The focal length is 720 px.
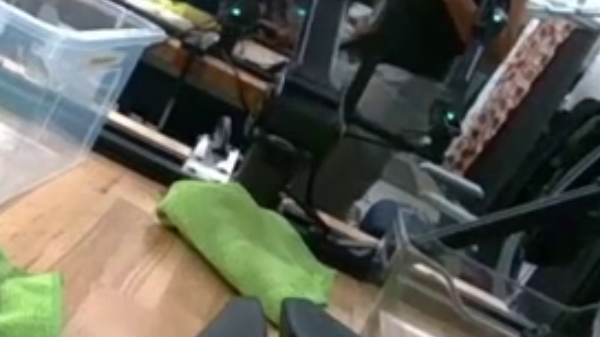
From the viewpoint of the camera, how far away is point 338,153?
77.9 centimetres

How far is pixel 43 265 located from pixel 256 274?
0.187 meters

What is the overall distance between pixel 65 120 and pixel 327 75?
27.8 cm

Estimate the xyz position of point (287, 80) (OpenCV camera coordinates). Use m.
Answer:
(-0.014, -0.086, 0.715)

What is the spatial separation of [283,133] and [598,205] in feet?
1.082

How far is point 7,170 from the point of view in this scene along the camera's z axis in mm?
508

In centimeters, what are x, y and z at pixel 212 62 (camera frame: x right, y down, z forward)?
(-22.3, -26.4, 179.4)

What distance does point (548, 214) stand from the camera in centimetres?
76.9

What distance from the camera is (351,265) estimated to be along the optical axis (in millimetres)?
774

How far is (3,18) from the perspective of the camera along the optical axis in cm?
44.4

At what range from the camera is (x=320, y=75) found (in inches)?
28.54

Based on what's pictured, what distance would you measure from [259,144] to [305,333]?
25.91 inches

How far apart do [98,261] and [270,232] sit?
19.1 cm

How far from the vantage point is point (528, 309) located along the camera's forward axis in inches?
33.31

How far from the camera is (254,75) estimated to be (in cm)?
186.1

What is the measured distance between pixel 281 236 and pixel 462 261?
0.259 m

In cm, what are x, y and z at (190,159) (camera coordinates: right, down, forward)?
(-12.6, -1.0, 80.8)

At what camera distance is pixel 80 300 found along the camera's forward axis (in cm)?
46.2
